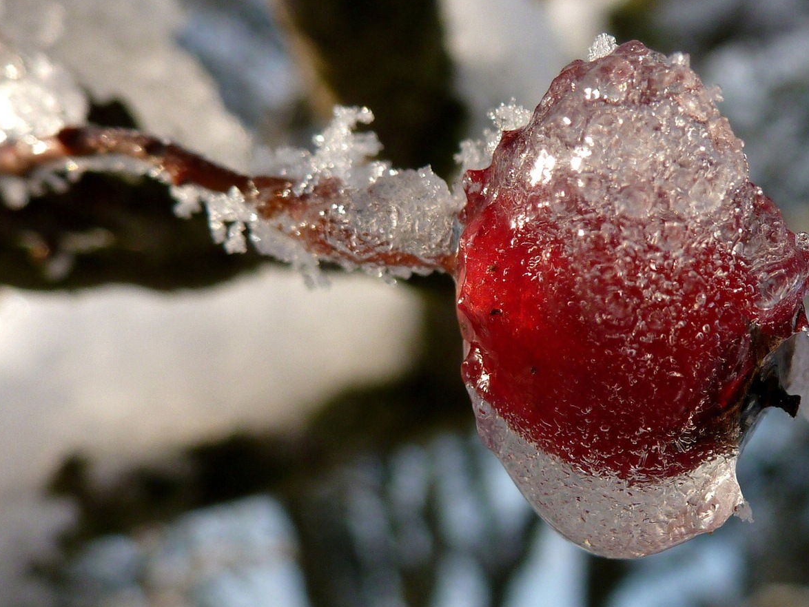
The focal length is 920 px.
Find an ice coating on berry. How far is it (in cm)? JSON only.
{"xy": [623, 301], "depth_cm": 2.4}
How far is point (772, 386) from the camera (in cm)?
2.7
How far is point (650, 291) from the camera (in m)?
0.02
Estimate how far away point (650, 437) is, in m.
0.03
